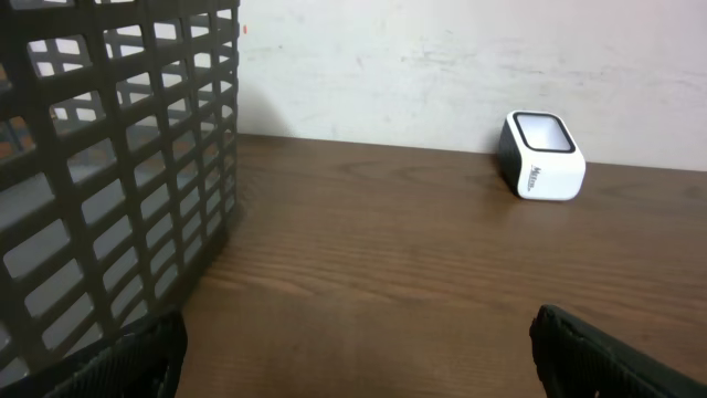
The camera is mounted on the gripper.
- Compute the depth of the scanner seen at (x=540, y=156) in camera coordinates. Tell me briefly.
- I'd say 456mm.
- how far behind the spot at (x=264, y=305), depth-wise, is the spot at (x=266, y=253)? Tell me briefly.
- Something like 55mm.
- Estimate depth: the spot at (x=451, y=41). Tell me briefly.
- It's about 513mm away.
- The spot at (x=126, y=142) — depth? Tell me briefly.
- About 184mm from the camera.
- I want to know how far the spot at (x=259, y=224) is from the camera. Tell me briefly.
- About 404mm.
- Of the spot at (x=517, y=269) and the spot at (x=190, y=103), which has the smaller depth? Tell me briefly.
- The spot at (x=190, y=103) is in front.
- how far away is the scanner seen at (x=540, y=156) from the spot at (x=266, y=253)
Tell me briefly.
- The distance is about 356mm.
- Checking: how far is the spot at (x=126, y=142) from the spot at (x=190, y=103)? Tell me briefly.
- That's roughly 65mm.
